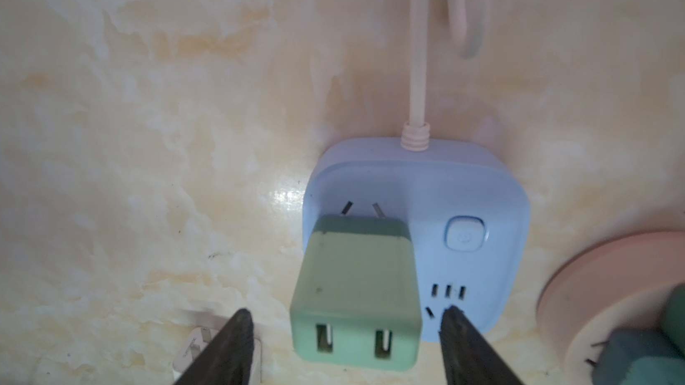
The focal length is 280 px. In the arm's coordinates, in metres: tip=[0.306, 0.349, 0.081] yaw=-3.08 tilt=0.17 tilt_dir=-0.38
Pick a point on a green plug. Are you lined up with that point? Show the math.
Green plug: at (354, 295)
Going straight down, the gripper lands at: (341, 325)
Gap right in the picture: about 0.005 m
Gap up in the picture: about 0.015 m
Picture right, in the arm's axes = (cos(yaw), sin(yaw)) = (cos(-3.08), sin(-3.08)) = (-0.998, -0.062)
Picture up, in the arm's axes = (-sin(yaw), cos(yaw)) = (0.062, -0.998)
Move = gap right * picture right + gap up * picture up = 0.005 * (-0.998, -0.062) + 0.015 * (0.062, -0.998) = (-0.004, -0.015) m
Target = tip + move = (0.306, 0.349) + (-0.004, -0.015) = (0.302, 0.334) m
Distance to move = sqrt((-0.004)^2 + (-0.015)^2) = 0.016 m
Lined up (within 0.02 m)? 0.016 < 0.02, so yes
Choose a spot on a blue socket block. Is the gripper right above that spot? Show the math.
Blue socket block: at (475, 192)
Going straight down, the gripper lands at: (341, 325)
Gap right in the picture: about 0.048 m
Gap up in the picture: about 0.031 m
Picture right, in the arm's axes = (cos(yaw), sin(yaw)) = (cos(-3.08), sin(-3.08)) = (-0.998, -0.062)
Picture up, in the arm's axes = (-sin(yaw), cos(yaw)) = (0.062, -0.998)
Move = gap right * picture right + gap up * picture up = 0.048 * (-0.998, -0.062) + 0.031 * (0.062, -0.998) = (-0.046, -0.034) m
Target = tip + move = (0.306, 0.349) + (-0.046, -0.034) = (0.260, 0.315) m
Distance to move = sqrt((-0.046)^2 + (-0.034)^2) = 0.057 m
Lined up (within 0.02 m)? 0.057 >= 0.02, so no
